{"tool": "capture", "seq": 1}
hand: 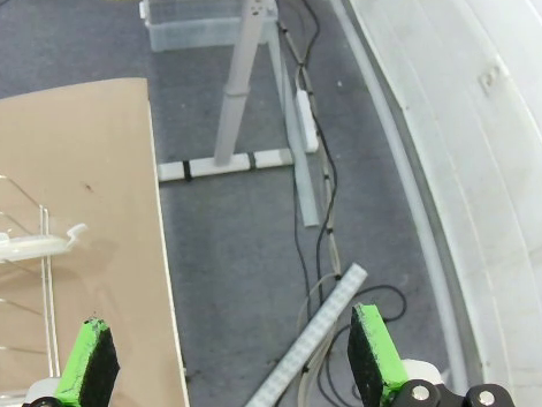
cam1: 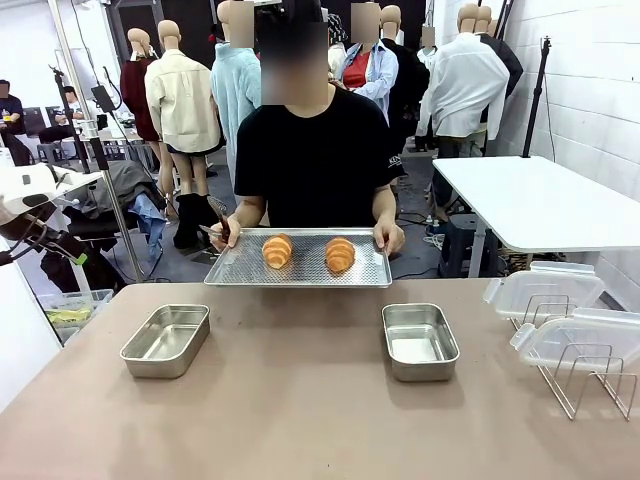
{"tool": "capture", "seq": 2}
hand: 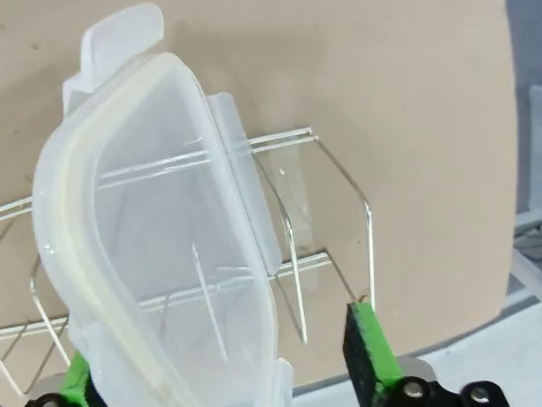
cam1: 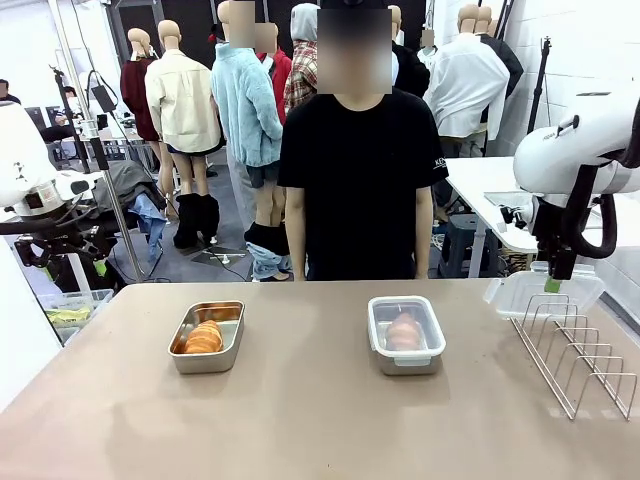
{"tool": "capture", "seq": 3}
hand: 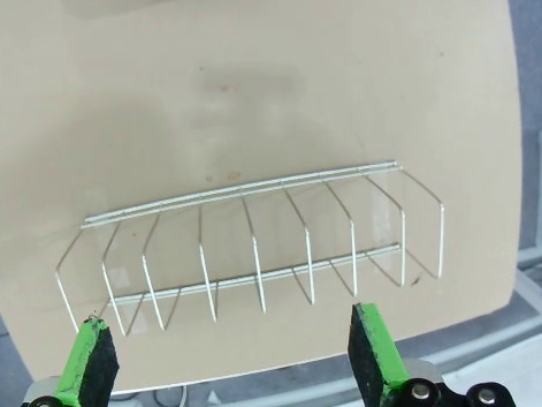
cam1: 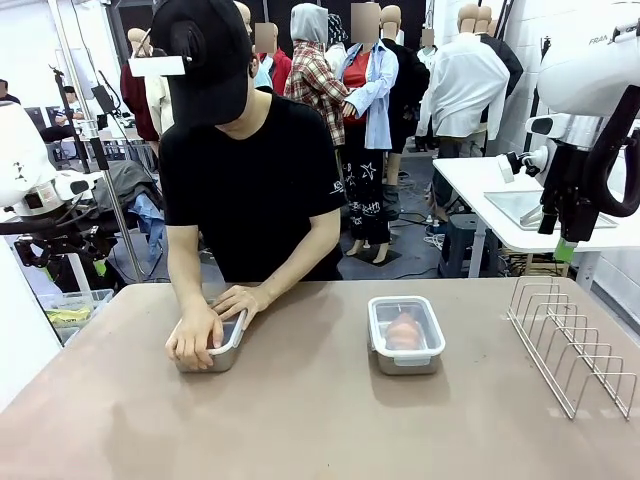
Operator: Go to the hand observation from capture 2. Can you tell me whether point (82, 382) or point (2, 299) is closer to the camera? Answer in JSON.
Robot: {"result": "point (82, 382)"}
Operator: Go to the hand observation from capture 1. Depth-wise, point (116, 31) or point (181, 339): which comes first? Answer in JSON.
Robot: {"result": "point (181, 339)"}
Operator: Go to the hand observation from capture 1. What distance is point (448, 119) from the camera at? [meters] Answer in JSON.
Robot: {"result_m": 1.35}
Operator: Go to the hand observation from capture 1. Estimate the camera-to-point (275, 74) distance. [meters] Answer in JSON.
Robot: {"result_m": 1.64}
